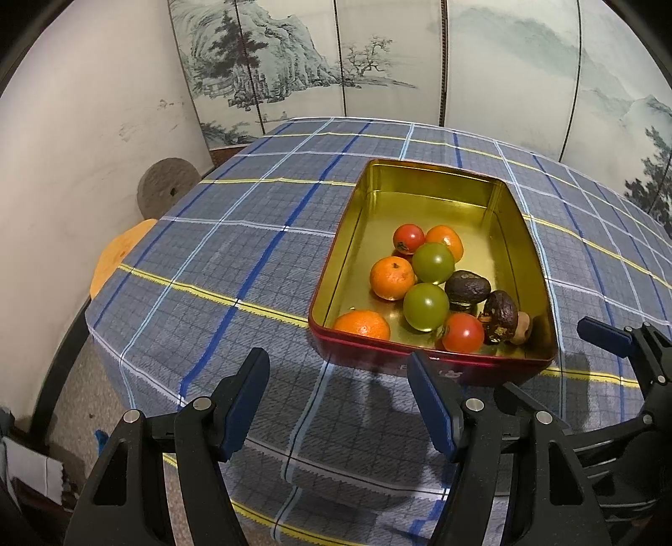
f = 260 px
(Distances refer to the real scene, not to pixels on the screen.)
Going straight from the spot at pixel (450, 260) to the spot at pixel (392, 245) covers 0.074 m.
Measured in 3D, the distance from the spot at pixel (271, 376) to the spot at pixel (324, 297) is 0.075 m.
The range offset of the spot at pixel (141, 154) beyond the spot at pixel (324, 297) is 0.853 m.
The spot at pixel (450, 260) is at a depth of 0.200 m.
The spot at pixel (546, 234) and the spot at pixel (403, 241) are 0.225 m apart.
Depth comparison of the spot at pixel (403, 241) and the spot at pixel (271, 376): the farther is the spot at pixel (403, 241).
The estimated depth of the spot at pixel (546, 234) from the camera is 0.260 m.
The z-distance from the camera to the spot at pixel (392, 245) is 0.260 m.
